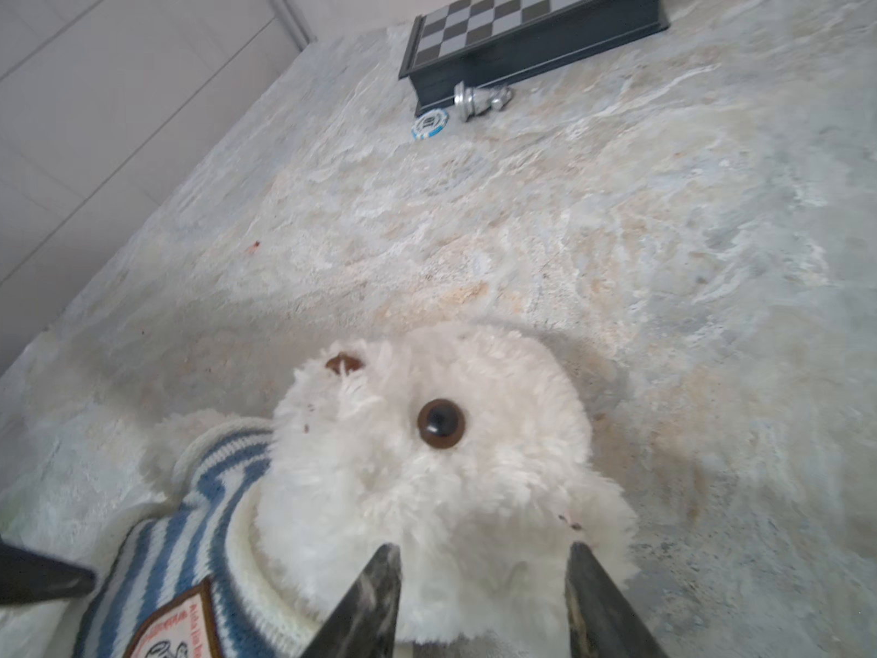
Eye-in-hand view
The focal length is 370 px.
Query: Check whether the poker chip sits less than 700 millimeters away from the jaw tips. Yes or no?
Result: yes
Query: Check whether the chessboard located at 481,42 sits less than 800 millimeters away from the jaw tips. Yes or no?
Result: yes
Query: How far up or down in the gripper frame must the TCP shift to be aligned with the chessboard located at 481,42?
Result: 176 millimeters up
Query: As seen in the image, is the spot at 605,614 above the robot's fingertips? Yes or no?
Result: no
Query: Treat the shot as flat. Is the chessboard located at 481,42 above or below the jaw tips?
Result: above
